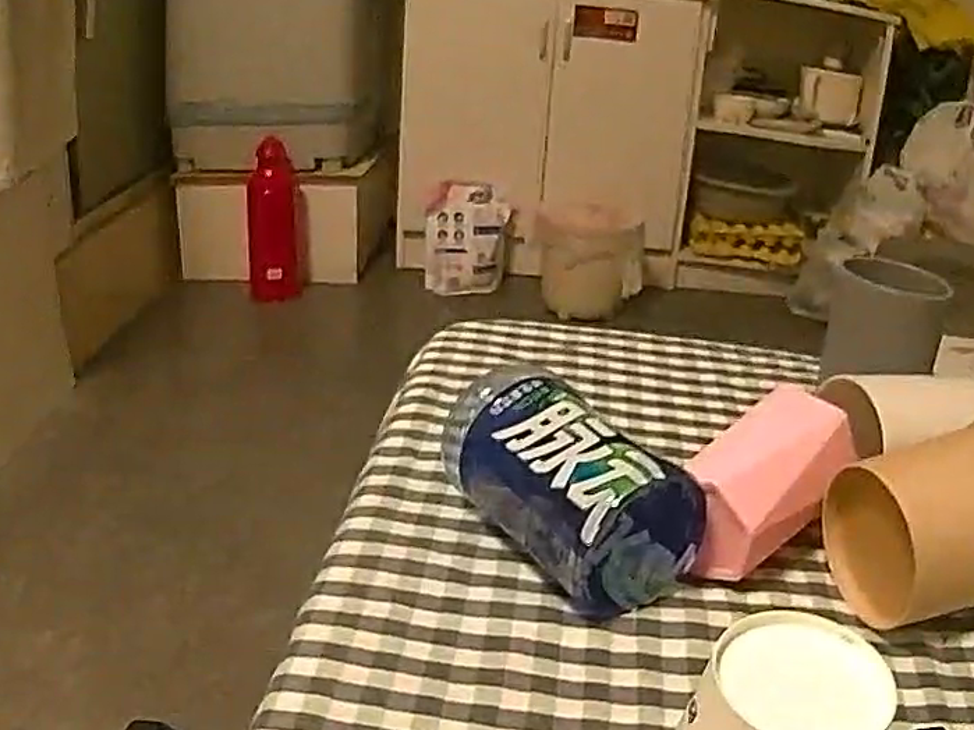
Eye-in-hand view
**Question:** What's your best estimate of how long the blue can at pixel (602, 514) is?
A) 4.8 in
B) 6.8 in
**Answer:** A

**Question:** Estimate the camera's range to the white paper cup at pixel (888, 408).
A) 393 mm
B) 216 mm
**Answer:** A

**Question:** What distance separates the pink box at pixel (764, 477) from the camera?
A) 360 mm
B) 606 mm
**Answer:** A

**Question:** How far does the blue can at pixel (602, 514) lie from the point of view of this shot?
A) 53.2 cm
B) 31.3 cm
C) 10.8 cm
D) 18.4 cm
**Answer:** B

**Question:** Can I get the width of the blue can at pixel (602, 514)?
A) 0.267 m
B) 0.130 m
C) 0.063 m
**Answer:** C

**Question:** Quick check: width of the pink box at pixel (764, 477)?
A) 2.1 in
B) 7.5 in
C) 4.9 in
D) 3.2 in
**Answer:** A

